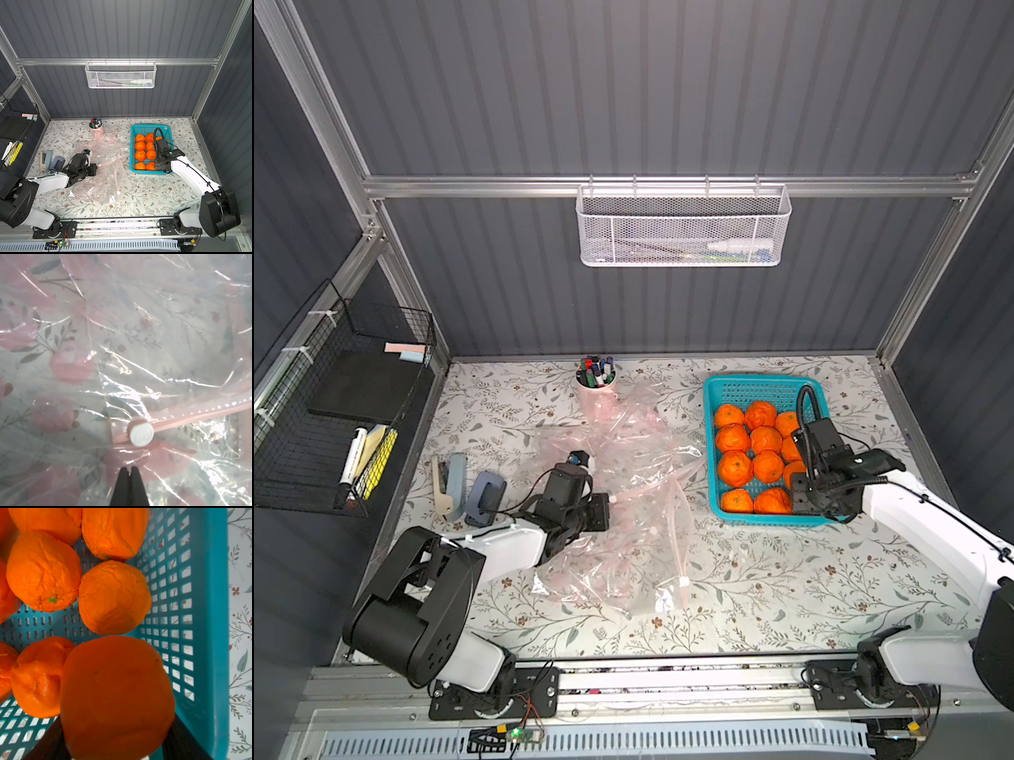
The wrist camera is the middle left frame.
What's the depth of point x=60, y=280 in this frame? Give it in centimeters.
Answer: 12.1
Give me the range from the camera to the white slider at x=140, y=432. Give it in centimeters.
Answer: 11.3
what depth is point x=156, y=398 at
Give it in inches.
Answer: 5.1
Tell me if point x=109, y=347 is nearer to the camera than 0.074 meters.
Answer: No
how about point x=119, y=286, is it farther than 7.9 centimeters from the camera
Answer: Yes
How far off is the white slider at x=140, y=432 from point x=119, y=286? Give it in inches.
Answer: 4.0
